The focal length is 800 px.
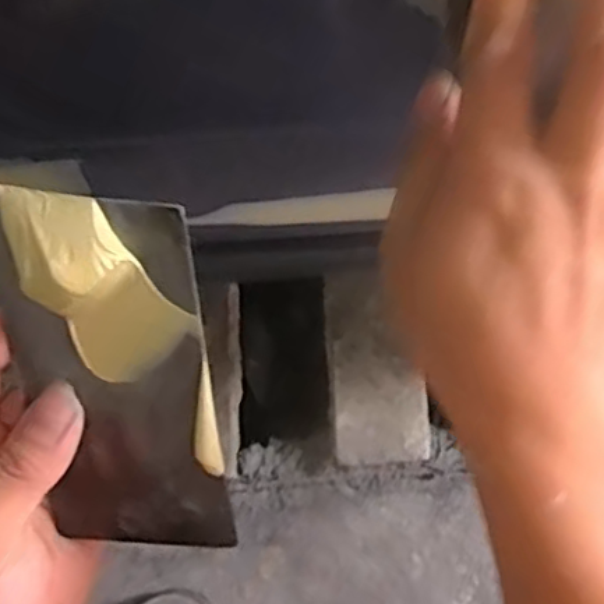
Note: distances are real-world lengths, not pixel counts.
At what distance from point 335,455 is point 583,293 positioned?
67.6 centimetres

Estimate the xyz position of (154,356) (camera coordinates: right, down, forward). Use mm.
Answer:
(-49, 18, 272)

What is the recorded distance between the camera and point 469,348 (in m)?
0.238

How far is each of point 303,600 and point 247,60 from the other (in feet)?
1.699

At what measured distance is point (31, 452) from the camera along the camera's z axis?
279 mm

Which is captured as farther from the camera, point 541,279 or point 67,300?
point 67,300

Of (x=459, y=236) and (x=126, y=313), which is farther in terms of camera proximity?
(x=126, y=313)

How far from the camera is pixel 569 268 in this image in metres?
0.230

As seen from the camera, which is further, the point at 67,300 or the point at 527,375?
the point at 67,300

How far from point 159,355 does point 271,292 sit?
34.45 inches

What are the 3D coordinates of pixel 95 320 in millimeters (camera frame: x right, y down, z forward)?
(-68, 6, 271)

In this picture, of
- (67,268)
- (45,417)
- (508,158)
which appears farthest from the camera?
(45,417)

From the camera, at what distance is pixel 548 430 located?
0.773 ft

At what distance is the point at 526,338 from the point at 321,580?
2.085 ft

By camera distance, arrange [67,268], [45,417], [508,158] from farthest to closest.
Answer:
[45,417] > [67,268] > [508,158]

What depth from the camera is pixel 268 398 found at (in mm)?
1084

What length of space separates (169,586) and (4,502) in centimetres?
59.5

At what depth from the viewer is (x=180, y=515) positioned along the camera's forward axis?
0.297 metres

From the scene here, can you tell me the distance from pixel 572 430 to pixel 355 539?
618mm

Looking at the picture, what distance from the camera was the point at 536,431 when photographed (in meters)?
0.236

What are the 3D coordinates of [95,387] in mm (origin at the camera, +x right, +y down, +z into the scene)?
(-72, 29, 286)

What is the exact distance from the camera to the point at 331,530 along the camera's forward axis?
2.727ft

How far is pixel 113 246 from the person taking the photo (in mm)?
258
